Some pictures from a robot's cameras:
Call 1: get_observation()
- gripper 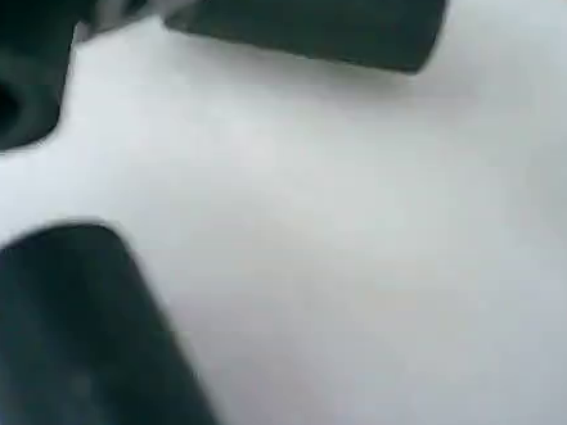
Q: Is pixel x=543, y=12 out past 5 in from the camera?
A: nope
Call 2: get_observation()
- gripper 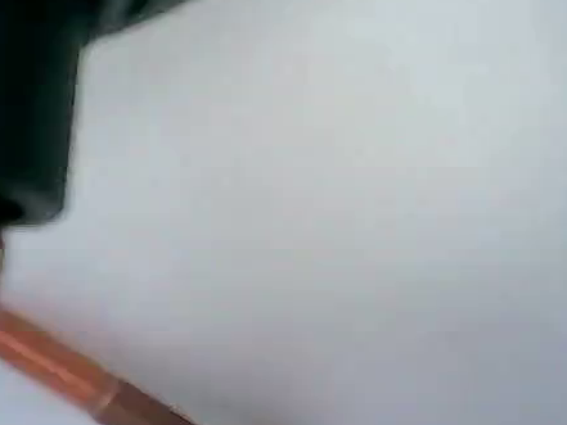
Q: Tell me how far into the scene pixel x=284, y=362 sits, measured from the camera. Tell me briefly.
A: 6.1 in, roughly.
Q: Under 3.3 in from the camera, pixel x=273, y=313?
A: nope
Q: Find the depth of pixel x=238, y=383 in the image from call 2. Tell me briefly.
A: Its depth is about 6.1 in.
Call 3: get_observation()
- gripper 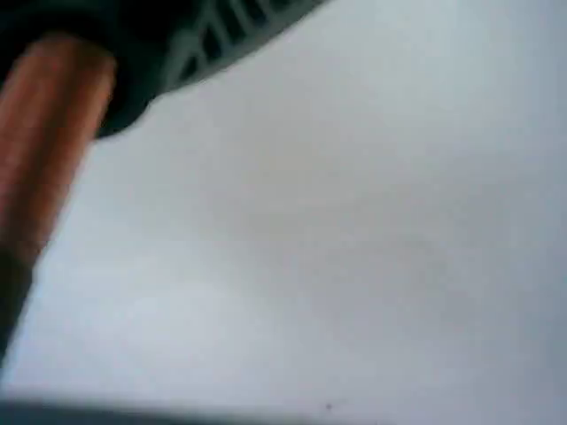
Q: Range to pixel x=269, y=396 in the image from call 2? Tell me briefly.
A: Its depth is about 6.2 in.
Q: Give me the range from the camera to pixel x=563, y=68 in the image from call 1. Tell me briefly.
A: Around 3.1 in.
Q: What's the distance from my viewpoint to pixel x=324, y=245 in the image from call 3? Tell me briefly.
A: Close to 6.5 in.
